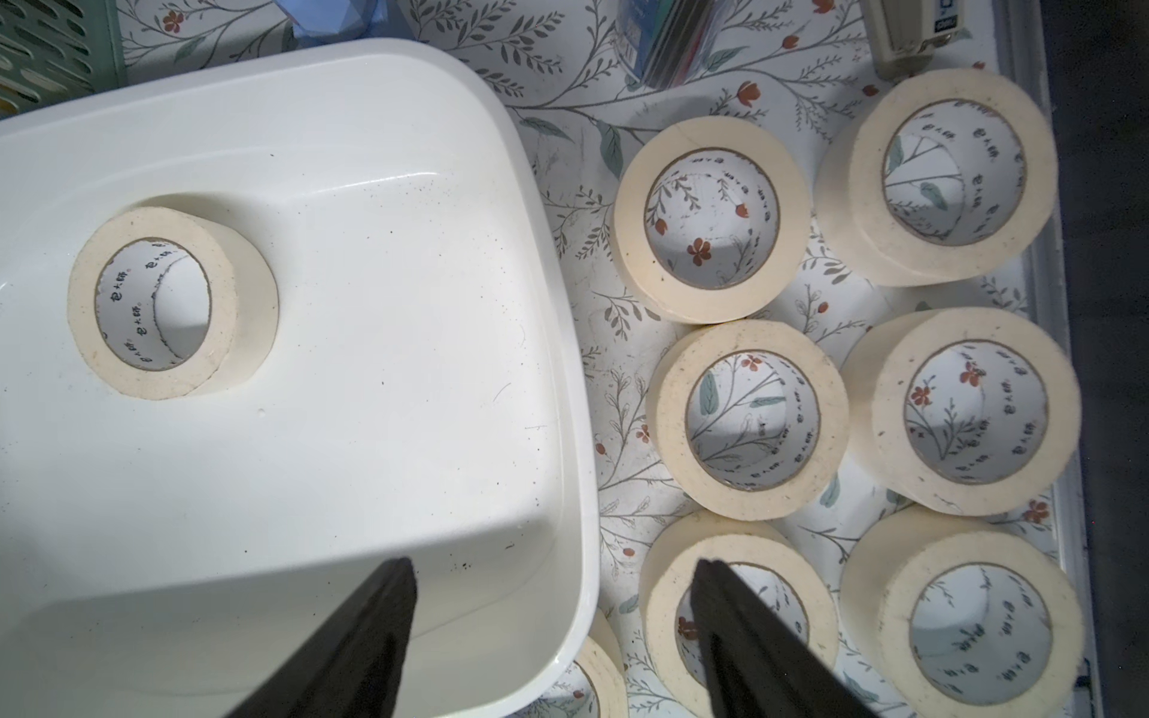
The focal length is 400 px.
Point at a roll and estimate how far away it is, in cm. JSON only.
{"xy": [712, 205], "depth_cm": 28.2}
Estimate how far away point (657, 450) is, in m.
0.262
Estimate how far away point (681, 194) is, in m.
0.283
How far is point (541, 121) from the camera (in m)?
0.287
